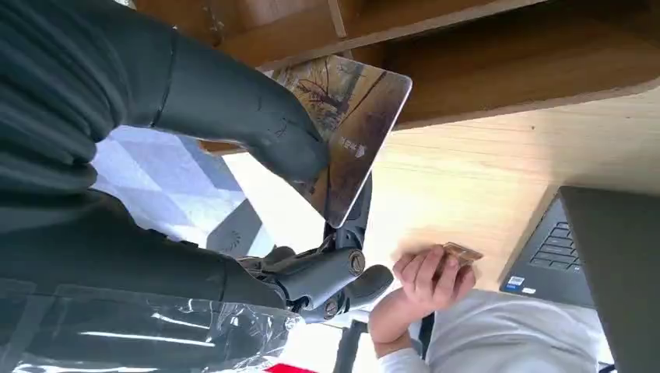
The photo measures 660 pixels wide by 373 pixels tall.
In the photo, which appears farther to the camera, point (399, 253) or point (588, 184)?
point (399, 253)

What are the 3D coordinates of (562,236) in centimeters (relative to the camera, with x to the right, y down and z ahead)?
(24.3, 5.0, 35.0)

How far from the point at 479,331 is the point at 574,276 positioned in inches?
12.90

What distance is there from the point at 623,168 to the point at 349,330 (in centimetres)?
336.7

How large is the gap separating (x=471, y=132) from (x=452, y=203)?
0.115 metres

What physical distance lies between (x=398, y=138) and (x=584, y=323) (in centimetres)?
65.2

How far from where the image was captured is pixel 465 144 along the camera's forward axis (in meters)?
0.301

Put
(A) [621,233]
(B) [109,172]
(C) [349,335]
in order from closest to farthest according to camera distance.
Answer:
(A) [621,233] → (B) [109,172] → (C) [349,335]

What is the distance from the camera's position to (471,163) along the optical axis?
1.047 ft

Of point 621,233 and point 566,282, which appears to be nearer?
point 621,233

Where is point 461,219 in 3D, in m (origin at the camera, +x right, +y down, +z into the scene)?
(0.156, 0.036, 0.400)

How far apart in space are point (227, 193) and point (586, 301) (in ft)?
6.151

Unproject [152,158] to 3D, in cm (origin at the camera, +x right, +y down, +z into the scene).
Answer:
(-105.4, -18.1, 197.8)

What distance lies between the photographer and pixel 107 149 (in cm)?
204.4

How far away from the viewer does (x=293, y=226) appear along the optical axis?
21.56 inches

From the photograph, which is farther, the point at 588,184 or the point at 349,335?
the point at 349,335

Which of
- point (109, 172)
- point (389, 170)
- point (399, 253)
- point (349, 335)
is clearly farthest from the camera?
point (349, 335)

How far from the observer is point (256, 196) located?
497 mm

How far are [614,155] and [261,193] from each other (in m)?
0.395

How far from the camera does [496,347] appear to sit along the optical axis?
0.640 m

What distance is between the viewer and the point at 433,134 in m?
0.302

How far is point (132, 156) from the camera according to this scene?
2025 millimetres

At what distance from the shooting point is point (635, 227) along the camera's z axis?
26.0cm
